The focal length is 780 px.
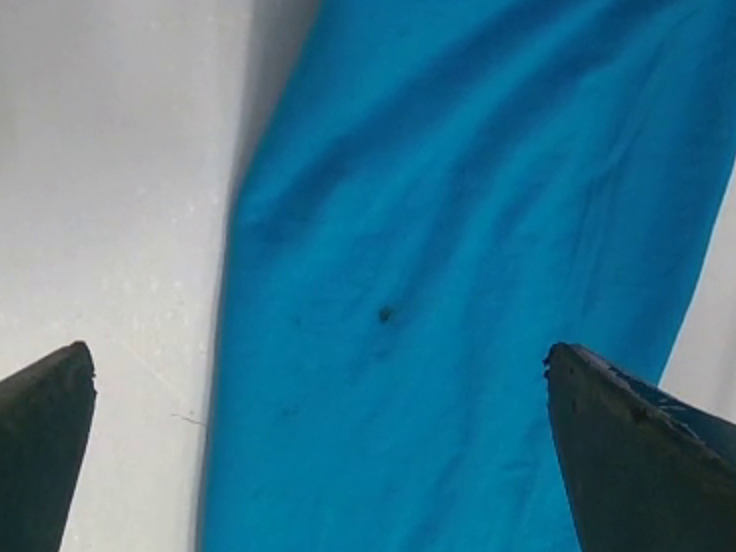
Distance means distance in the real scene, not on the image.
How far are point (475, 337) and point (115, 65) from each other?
0.510 ft

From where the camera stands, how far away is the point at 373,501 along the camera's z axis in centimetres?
28.8

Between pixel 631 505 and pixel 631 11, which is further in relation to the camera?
pixel 631 11

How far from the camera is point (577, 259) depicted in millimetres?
291

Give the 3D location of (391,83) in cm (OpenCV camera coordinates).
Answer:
(0.6, -5.4, 21.6)

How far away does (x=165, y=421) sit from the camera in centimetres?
23.3

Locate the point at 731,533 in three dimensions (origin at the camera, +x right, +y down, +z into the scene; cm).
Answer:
(3.9, 2.7, 8.6)

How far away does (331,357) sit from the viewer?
0.824ft

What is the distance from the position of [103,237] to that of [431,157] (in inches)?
3.88

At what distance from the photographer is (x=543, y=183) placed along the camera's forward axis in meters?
0.265

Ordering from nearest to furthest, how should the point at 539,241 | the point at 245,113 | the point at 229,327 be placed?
the point at 245,113
the point at 229,327
the point at 539,241

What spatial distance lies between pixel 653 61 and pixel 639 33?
0.017 metres

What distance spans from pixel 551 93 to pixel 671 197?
0.081 m

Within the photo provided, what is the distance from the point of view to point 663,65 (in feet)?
0.884

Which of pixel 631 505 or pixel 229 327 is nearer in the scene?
pixel 631 505

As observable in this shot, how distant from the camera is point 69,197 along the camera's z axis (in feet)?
0.627

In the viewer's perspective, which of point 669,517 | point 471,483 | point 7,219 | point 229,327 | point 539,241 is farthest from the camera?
point 471,483

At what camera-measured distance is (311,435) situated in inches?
10.22

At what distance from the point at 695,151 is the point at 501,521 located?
166mm

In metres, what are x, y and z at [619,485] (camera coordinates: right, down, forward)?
(0.037, 0.030, 0.117)

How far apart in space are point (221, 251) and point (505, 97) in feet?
0.321

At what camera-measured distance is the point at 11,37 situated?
0.169m

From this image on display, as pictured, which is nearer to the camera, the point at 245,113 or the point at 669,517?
the point at 669,517
